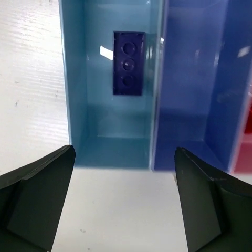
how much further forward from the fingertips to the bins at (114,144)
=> 53 mm
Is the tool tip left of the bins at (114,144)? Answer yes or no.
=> No
